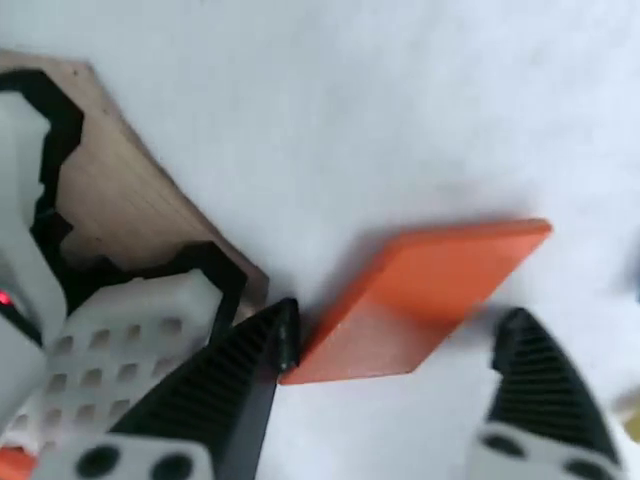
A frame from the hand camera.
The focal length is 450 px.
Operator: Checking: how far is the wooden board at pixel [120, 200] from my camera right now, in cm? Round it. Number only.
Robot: 11
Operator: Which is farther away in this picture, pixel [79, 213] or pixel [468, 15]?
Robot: pixel [79, 213]
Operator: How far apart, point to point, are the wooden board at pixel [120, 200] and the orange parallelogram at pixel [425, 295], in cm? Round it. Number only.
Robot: 8
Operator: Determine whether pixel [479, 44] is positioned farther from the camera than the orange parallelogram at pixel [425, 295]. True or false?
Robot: false
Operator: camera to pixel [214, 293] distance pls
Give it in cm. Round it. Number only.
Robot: 11
